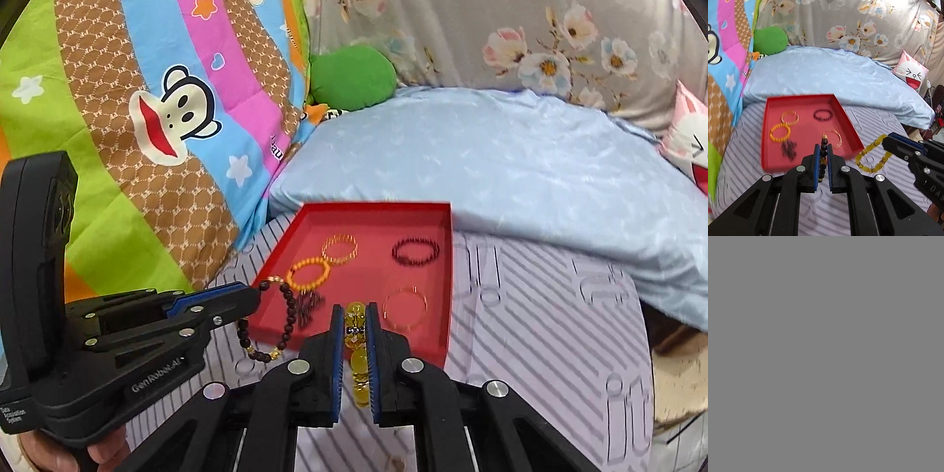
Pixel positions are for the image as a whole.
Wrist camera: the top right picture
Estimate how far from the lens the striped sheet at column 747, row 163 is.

21 cm

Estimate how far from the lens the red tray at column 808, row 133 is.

32 cm

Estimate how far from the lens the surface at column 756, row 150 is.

25 cm

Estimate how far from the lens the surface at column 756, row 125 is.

30 cm

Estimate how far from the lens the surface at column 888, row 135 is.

13 cm

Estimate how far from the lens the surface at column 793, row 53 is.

75 cm

